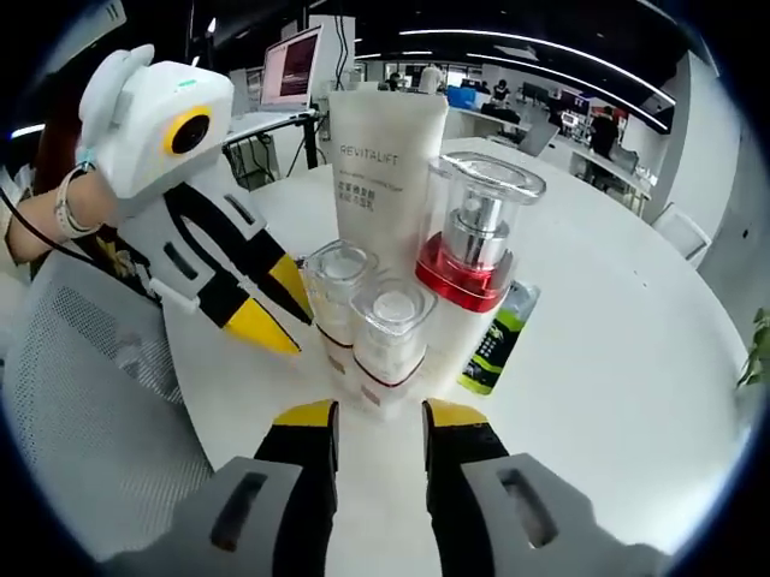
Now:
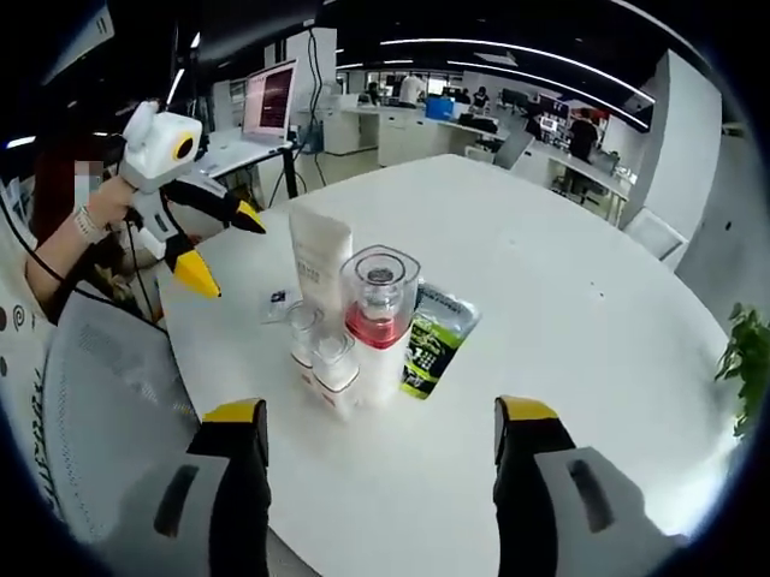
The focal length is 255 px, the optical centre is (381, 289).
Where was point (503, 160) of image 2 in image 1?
[527, 151]
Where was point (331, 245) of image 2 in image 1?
[406, 136]
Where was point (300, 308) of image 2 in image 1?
[339, 249]
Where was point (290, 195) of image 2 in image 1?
[309, 166]
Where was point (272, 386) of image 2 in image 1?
[284, 375]
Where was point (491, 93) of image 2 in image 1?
[511, 86]
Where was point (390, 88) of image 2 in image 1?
[409, 78]
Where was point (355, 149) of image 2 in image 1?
hidden
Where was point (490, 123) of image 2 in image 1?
[512, 113]
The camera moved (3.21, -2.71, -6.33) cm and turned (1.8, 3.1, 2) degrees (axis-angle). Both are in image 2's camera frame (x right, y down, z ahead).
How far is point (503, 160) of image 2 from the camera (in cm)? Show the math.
Same point in image 1: (527, 151)
Lens distortion: too large to triangulate
Depth ~ 163.4 cm
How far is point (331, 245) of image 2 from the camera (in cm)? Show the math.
Same point in image 1: (406, 136)
Lens distortion: too large to triangulate
Depth ~ 14.5 cm
